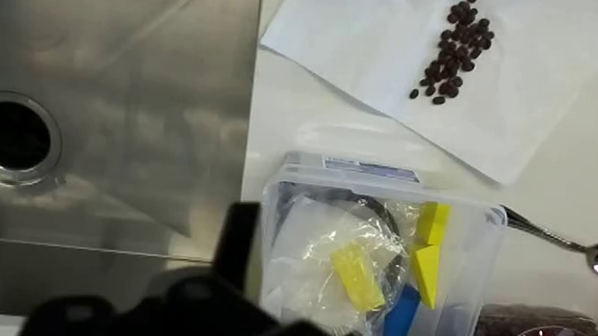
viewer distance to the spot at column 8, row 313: 684 mm
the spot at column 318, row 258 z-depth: 632 mm
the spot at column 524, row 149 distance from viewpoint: 622 mm
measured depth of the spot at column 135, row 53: 580 mm
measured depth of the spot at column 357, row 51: 582 mm
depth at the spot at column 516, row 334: 638 mm
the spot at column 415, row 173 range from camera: 630 mm
